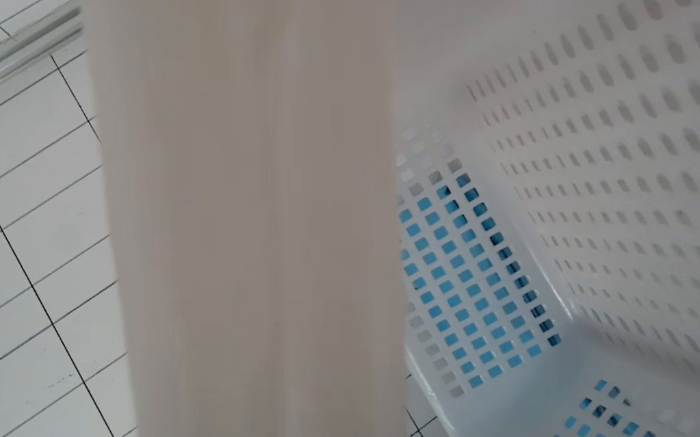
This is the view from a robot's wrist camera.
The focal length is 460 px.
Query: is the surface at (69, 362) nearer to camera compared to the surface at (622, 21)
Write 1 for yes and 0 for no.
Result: 0
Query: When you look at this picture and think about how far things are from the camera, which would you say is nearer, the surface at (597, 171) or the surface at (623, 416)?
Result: The surface at (597, 171)
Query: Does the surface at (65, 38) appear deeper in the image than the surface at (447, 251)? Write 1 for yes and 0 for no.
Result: 1
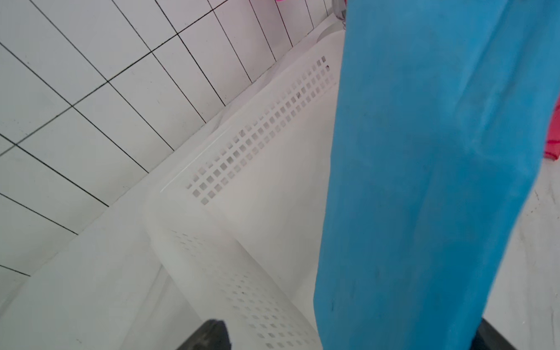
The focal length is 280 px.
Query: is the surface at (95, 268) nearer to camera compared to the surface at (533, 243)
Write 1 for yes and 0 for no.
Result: 0
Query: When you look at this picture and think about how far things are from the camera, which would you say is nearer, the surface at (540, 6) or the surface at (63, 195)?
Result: The surface at (540, 6)
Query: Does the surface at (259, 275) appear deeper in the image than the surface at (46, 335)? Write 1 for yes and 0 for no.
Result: 0
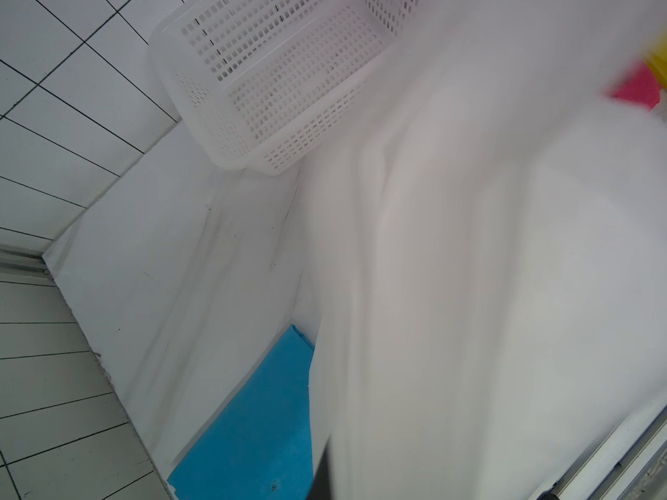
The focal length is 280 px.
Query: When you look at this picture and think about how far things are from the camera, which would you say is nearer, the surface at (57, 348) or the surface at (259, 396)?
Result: The surface at (259, 396)
